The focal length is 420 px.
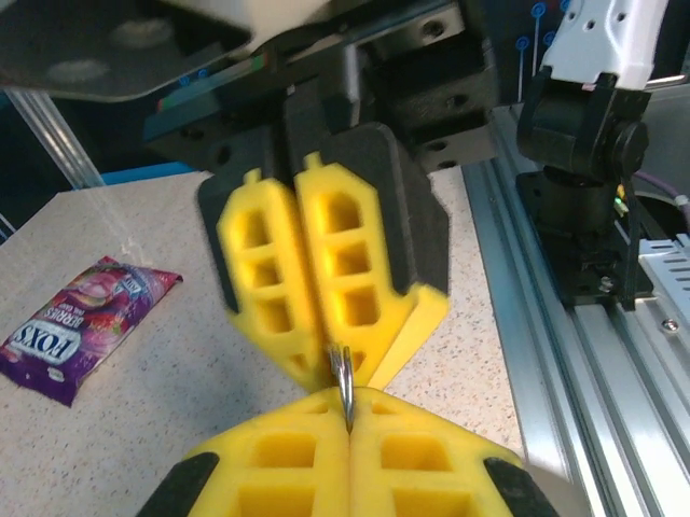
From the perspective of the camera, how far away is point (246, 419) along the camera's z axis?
1.079ft

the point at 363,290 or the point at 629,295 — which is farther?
the point at 629,295

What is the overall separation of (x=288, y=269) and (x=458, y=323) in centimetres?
27.6

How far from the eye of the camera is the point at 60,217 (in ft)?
2.239

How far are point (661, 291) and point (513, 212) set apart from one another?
0.513 ft

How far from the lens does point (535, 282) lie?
376 millimetres

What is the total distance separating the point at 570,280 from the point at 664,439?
134 mm

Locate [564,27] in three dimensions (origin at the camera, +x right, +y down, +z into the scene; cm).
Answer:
(16.2, -17.0, 30.6)

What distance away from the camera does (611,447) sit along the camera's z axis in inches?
10.22

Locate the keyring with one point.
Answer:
(344, 372)

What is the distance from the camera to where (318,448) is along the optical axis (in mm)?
68

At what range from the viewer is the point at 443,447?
2.71 inches

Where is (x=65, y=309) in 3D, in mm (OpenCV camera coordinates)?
(-290, 54, 432)

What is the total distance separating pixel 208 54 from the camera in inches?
3.65

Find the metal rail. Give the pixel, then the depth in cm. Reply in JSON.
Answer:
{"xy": [582, 355], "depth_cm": 31.3}

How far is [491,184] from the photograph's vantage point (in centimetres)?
50.5

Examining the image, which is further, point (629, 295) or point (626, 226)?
point (626, 226)

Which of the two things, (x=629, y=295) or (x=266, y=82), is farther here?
(x=629, y=295)

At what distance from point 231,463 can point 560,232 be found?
1.308ft
